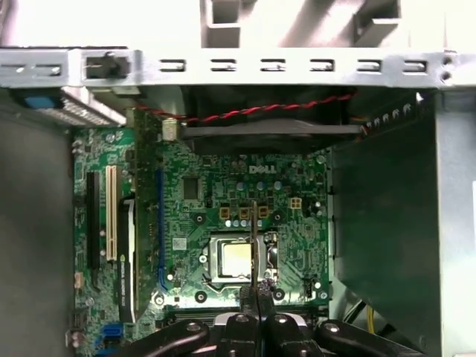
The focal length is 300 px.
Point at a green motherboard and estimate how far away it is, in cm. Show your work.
Pixel: (194, 200)
Opposite edges: (75, 234), (326, 229)
Size in the image = √((326 − 75)² + (234 − 229)²) = 251 px
Physical size ≈ 24.2 cm
Distance from the camera = focal length × physical size / size in the image = 300 × 24.2 / 251 = 28.9 cm
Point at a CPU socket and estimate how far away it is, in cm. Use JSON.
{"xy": [228, 249], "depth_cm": 27.9}
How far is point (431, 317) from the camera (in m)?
0.154
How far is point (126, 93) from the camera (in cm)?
14.2
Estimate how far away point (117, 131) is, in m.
0.282
